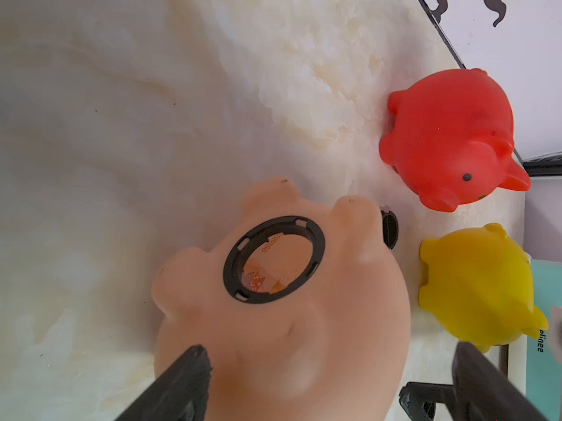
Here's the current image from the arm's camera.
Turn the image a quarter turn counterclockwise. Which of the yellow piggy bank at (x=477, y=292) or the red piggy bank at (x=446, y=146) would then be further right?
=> The yellow piggy bank
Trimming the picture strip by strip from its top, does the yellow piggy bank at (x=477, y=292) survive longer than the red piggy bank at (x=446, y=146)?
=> Yes
